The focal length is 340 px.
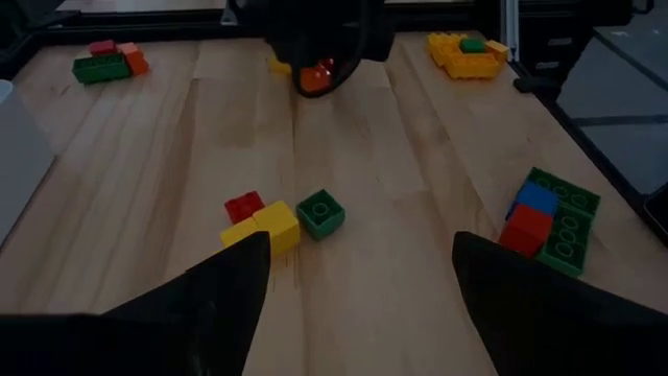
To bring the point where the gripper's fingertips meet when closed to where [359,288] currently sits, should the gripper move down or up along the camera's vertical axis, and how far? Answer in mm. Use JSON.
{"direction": "down", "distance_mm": 61}

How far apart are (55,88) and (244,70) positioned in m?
0.256

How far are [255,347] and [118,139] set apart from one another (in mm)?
300

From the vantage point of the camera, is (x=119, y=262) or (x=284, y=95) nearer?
(x=119, y=262)

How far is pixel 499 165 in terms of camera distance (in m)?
0.375

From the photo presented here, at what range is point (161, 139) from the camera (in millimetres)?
394

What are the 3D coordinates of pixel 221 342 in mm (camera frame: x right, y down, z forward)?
(-24, 32, 72)

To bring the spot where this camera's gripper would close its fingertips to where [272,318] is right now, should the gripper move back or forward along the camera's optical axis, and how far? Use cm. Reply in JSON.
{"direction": "forward", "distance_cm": 15.1}

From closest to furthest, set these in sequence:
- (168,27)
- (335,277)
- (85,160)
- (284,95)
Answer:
(335,277), (85,160), (284,95), (168,27)

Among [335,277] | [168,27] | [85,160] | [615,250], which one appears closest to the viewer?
[335,277]

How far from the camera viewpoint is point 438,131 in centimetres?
41.2

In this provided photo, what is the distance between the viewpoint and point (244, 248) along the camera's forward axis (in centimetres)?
9.0

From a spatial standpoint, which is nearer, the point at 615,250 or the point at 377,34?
the point at 615,250

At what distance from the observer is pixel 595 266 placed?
0.964 feet

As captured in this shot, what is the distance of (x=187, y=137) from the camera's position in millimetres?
397

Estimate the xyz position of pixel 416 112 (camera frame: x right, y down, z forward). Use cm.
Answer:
(10.4, -10.1, 43.6)

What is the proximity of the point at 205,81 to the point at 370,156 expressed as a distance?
0.879 feet

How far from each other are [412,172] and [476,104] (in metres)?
0.166

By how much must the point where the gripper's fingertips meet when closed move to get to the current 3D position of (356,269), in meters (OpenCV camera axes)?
(0.007, 0.048, 0.179)

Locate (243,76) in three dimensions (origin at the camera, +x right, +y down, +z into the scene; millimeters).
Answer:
(-133, -164, 485)

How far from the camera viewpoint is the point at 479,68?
48.2 cm

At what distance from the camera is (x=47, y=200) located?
0.332 meters

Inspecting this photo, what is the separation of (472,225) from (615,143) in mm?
2072

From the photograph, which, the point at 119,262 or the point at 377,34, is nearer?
the point at 119,262

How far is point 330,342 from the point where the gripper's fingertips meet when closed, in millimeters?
169

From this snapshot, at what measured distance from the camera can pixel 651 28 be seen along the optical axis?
2795mm

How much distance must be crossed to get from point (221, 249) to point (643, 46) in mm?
3585
